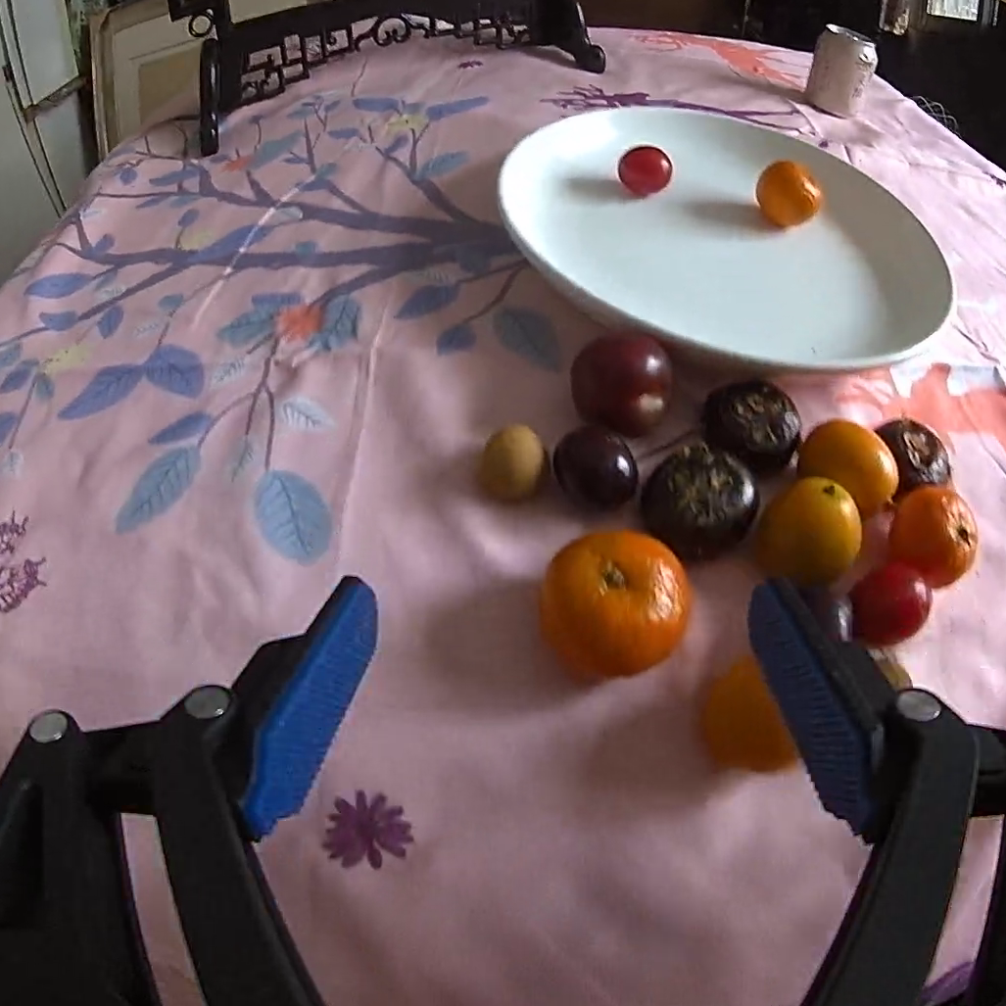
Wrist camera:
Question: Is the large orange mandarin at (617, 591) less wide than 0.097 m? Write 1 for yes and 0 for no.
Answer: 1

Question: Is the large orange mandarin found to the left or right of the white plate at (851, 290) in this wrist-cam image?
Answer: Left.

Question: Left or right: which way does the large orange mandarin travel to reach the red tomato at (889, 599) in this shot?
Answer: Right.

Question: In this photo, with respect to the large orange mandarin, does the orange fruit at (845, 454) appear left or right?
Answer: Right.

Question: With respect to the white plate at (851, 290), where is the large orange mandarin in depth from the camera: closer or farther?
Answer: Closer.

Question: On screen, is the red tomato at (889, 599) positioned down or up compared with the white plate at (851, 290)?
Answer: Down.

